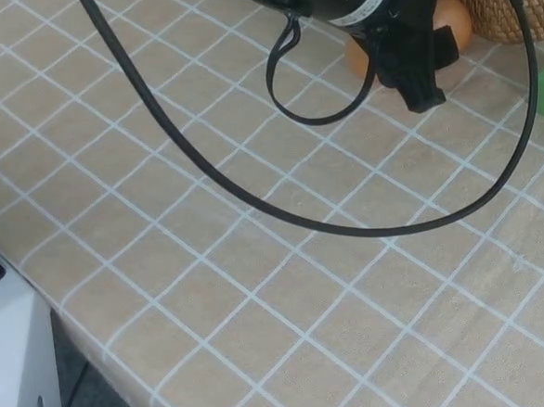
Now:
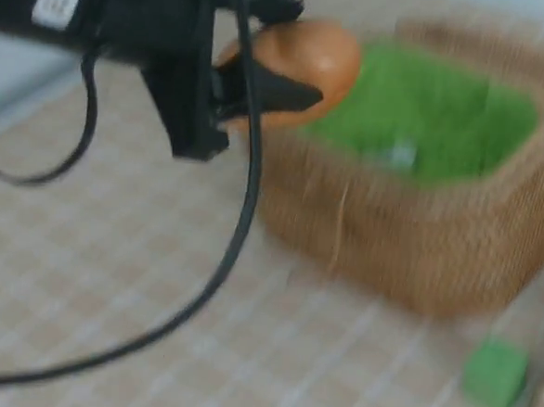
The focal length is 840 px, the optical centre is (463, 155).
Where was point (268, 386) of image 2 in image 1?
[338, 96]
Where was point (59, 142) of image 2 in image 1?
out of view
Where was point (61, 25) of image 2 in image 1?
moved
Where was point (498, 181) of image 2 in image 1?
out of view
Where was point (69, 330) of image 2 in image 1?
[138, 37]
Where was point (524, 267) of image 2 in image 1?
out of view
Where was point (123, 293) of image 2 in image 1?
[189, 4]
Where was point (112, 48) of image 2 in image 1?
moved
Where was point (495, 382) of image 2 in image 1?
out of view
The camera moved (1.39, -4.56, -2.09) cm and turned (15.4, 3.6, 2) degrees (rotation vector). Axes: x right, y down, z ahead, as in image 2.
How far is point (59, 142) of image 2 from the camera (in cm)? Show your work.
In image 1: out of view, so can't triangulate
Estimated depth ≈ 92.6 cm
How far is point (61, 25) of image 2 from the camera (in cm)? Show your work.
In image 1: it moved, so can't triangulate
Estimated depth ≈ 37.7 cm
